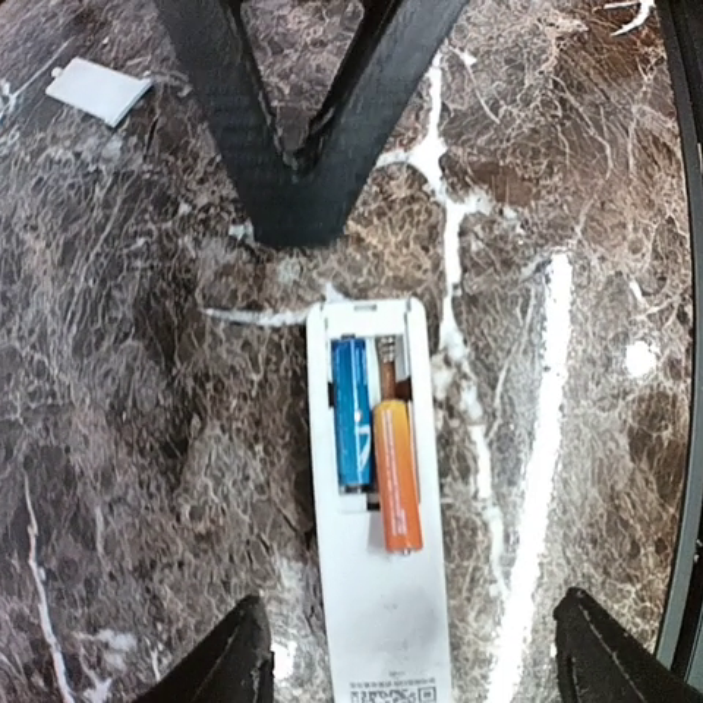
What's the offset between my fingertips and the blue battery at [349, 352], per axis of my own frame? Roughly is fine. Reply in plain English.
Answer:
The fingertips need to go 0.02m left, 0.03m up and 0.07m forward.
What's the offset between my fingertips and the orange battery at [397, 486], per axis of my own frame? Roughly is fine. Reply in plain English.
Answer:
The fingertips need to go 0.00m left, 0.00m up and 0.04m forward.
